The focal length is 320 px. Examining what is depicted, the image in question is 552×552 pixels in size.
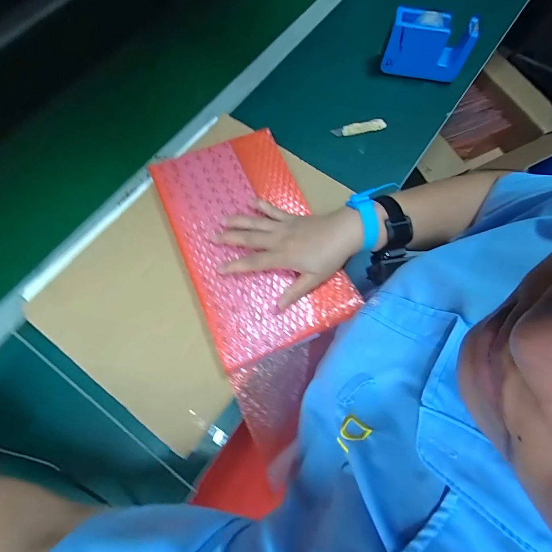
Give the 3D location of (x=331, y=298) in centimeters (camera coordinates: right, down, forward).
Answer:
(7.0, 2.8, 40.2)

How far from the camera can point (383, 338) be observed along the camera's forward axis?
0.948ft

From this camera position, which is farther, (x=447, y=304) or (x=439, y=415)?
(x=447, y=304)

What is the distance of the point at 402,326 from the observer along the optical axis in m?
0.287

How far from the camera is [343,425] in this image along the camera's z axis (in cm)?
23.2

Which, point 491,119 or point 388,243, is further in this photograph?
point 491,119

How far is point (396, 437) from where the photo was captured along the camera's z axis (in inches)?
8.45

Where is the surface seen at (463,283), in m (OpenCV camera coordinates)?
(0.155, 0.006, 0.264)

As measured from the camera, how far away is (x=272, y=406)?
386 millimetres

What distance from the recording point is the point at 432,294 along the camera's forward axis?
0.932 feet

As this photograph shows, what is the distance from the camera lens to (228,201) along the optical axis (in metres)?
0.448

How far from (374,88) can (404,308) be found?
0.442 meters

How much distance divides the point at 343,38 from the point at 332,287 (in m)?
0.474

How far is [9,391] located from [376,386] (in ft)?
1.394

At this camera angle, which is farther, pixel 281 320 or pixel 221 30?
pixel 221 30

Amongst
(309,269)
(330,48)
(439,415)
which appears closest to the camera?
(439,415)

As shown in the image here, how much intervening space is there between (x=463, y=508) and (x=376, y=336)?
144 mm

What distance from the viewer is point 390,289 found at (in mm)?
327

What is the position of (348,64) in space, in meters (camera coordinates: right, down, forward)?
(0.126, -0.367, 0.557)

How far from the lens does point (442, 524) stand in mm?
165

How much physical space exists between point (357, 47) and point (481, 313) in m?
0.557

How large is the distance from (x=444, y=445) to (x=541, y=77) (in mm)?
1806

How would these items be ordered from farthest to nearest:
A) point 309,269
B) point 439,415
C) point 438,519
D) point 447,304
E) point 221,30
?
point 221,30 → point 309,269 → point 447,304 → point 439,415 → point 438,519
